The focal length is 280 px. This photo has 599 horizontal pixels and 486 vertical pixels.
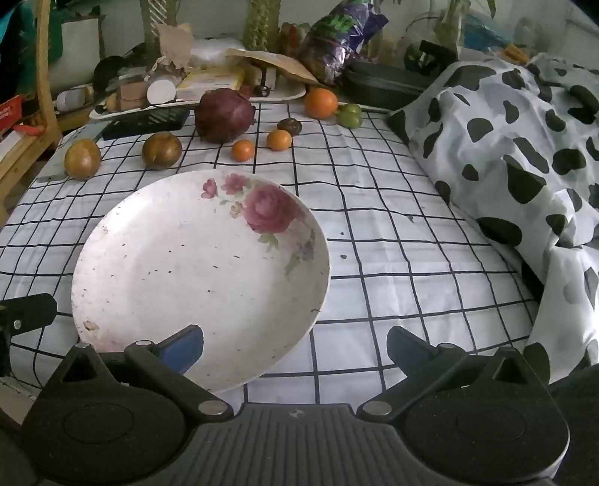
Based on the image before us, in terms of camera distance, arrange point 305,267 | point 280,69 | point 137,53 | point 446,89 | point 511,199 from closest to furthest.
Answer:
1. point 305,267
2. point 511,199
3. point 446,89
4. point 280,69
5. point 137,53

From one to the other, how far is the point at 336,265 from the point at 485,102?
1.250 ft

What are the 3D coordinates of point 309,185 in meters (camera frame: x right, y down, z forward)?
(0.015, -0.082, 0.296)

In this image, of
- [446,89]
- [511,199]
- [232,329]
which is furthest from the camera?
[446,89]

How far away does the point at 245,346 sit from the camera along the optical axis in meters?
0.18

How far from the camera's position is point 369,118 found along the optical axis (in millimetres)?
426

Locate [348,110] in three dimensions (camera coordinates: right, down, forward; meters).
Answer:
(0.084, -0.238, 0.396)

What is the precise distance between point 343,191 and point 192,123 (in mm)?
268

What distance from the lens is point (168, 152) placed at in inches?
11.13

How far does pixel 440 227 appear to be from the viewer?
0.28 metres

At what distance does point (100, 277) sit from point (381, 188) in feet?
0.98

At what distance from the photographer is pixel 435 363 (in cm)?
7.4

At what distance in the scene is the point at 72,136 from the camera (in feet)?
1.16

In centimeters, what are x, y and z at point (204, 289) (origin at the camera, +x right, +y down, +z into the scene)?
(-6.9, 2.2, 20.7)

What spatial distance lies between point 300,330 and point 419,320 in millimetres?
107

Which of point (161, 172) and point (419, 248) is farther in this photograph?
point (161, 172)

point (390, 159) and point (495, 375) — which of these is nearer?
point (495, 375)

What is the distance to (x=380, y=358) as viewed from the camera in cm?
18.8

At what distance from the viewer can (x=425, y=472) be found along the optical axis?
0.04m

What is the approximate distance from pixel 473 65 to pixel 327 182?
1.137ft

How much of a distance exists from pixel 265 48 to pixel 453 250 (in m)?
0.52

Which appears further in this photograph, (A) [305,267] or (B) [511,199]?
(B) [511,199]

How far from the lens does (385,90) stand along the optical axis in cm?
38.8
